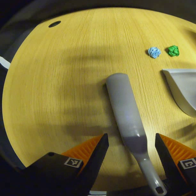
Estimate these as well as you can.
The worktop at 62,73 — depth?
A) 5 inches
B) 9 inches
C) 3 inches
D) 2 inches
B) 9 inches
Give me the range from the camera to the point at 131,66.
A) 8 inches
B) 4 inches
A) 8 inches
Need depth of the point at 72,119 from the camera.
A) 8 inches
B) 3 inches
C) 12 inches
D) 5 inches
A) 8 inches
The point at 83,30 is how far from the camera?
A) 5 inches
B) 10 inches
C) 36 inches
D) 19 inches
B) 10 inches
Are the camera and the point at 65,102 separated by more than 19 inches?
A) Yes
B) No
B) No
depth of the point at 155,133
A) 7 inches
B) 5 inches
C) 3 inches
A) 7 inches
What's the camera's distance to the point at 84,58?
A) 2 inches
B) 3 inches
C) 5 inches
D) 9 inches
D) 9 inches
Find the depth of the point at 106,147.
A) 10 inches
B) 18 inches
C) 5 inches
C) 5 inches
